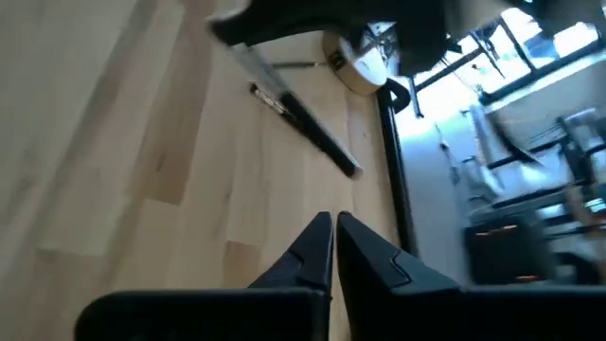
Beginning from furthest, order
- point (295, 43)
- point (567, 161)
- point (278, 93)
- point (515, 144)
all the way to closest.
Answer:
point (515, 144) > point (567, 161) > point (295, 43) > point (278, 93)

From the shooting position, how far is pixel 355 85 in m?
0.530

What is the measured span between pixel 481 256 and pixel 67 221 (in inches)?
122.19

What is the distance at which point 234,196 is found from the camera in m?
0.294

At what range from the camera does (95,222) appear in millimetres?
210

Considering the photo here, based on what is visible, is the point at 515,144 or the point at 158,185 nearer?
the point at 158,185

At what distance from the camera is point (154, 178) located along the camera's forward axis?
0.817ft

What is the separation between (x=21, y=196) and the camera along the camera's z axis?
18.9cm

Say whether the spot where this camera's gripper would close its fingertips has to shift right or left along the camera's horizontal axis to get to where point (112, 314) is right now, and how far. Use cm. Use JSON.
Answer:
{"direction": "left", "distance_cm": 3.3}

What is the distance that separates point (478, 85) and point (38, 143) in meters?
4.628

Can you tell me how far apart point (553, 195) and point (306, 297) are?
12.693ft

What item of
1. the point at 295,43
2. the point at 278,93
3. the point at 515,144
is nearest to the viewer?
the point at 278,93

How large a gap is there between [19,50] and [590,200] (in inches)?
152.55

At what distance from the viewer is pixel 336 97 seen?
19.45 inches

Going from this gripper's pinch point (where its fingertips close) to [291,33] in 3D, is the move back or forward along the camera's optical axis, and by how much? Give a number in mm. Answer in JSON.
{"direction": "forward", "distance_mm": 112}

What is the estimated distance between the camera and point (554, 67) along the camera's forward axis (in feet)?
11.461

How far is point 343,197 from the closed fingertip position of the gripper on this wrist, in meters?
0.298

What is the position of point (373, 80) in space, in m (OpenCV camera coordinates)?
(0.112, -0.159, 0.540)

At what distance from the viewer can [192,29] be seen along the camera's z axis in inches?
13.39

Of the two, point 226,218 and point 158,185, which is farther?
point 226,218

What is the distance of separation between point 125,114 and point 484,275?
3.033 m

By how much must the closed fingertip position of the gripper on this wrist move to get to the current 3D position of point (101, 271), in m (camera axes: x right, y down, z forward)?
(-0.148, 0.048, 0.092)

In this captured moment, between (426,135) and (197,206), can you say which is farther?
(426,135)

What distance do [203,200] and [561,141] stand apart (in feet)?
13.278

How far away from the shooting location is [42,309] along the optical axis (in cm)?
17.6

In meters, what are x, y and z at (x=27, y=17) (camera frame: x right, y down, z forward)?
(-0.214, -0.116, 0.231)

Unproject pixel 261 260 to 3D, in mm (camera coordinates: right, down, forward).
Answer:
(-45, 84, 287)
